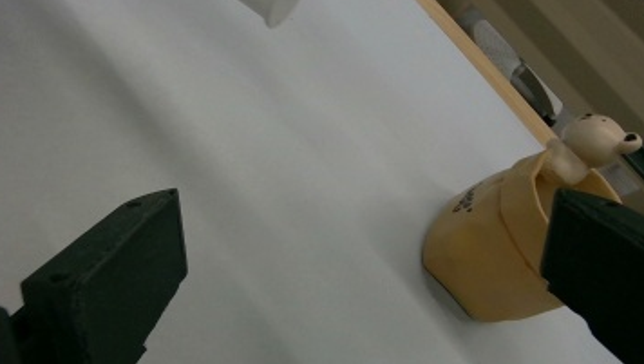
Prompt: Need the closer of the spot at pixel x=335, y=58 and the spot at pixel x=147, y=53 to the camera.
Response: The spot at pixel x=147, y=53.

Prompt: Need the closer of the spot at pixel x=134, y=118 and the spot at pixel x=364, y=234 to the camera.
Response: The spot at pixel x=134, y=118.

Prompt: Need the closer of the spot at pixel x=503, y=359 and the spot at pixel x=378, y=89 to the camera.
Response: The spot at pixel x=503, y=359.

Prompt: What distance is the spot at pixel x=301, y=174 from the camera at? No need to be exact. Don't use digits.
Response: Two hundred nine millimetres.

